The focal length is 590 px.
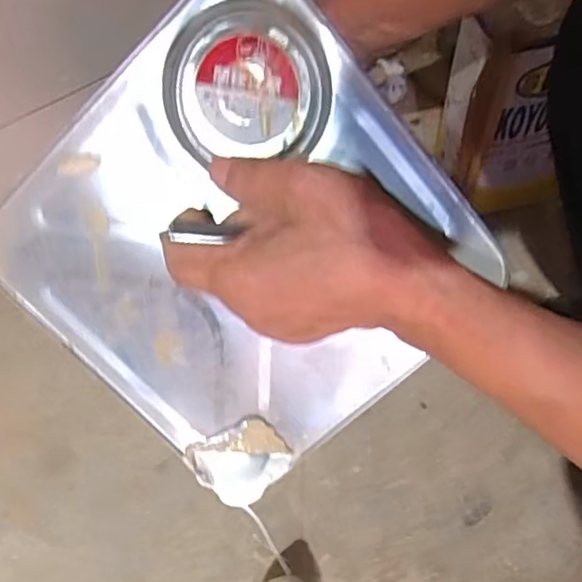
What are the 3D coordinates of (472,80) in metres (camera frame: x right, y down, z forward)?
(0.209, -0.235, 0.730)

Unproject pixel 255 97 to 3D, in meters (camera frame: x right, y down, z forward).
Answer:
(-0.019, -0.101, 0.344)

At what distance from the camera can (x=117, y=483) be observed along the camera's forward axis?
2.090 ft

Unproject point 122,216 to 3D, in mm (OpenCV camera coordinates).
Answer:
(-99, -41, 363)

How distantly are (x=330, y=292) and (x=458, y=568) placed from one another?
434 mm

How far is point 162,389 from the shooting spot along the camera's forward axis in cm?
37.8

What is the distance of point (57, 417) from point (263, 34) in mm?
518

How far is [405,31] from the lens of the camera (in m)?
0.547

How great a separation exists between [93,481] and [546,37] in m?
0.670

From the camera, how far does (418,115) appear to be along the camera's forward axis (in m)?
0.988

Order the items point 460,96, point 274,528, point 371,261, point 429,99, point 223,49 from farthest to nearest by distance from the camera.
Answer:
1. point 429,99
2. point 460,96
3. point 274,528
4. point 223,49
5. point 371,261

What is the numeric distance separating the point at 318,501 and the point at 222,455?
0.268 meters

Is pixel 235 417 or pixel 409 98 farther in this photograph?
pixel 409 98

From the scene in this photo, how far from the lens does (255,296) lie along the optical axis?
28.9cm

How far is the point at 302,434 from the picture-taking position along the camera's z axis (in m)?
0.383

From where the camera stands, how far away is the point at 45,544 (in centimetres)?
61.0

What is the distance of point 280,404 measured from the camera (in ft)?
1.252

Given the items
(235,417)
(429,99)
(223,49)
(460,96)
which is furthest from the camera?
(429,99)

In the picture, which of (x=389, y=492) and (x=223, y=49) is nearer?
(x=223, y=49)

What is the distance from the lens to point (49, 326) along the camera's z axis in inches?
14.63

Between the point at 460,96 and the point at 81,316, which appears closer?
the point at 81,316

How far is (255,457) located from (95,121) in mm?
224

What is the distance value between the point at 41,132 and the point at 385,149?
1.716ft
